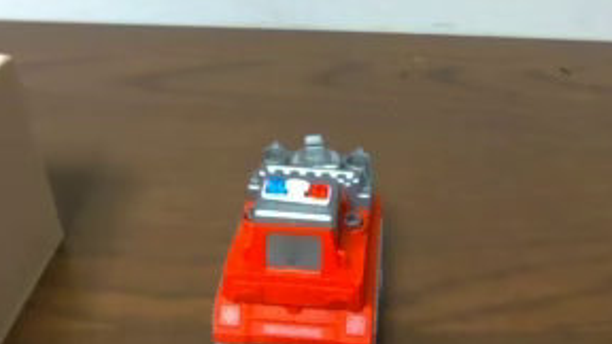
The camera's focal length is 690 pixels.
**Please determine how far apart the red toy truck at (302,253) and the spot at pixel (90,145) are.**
About 22.0 cm, straight-line.

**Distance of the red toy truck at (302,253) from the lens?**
The camera is 28.3 cm from the red toy truck at (302,253).

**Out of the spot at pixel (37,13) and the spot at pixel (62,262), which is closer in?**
The spot at pixel (62,262) is closer to the camera.

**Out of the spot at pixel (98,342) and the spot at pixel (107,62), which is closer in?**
The closer one is the spot at pixel (98,342).

